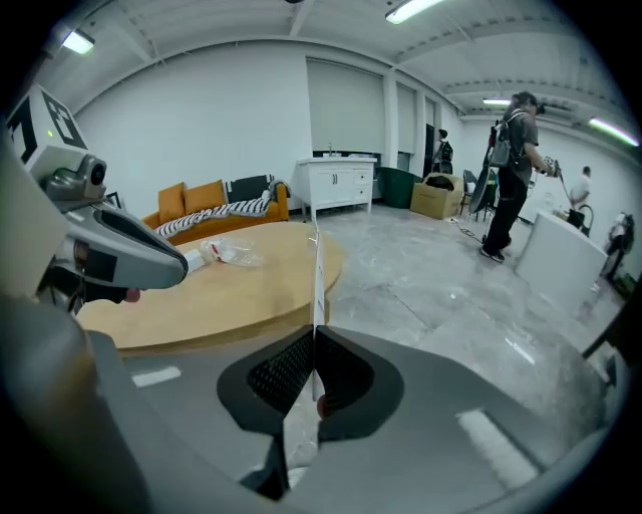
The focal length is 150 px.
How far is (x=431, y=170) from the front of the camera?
275.6 cm

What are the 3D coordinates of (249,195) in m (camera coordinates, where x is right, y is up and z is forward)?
(-0.909, 0.751, 1.832)

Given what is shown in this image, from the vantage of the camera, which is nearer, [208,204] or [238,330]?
[238,330]

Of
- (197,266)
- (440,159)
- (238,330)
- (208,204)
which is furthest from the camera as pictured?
(440,159)

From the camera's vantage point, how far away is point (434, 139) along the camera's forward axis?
2.49 meters

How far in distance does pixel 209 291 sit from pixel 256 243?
22.1 centimetres

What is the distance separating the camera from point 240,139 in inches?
60.90

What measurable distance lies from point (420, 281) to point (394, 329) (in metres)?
0.43

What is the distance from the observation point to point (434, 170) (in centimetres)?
270.1

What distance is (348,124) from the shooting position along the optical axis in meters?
2.06

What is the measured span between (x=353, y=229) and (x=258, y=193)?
4.302 ft

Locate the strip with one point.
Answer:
[319,273]

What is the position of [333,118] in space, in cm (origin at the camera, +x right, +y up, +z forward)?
(23.2, 209.2, 193.2)

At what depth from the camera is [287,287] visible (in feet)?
0.94

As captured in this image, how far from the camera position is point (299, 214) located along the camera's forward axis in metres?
2.31

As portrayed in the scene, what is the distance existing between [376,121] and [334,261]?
3165 millimetres

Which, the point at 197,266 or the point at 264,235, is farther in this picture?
the point at 264,235

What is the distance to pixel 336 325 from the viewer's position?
26.76 inches
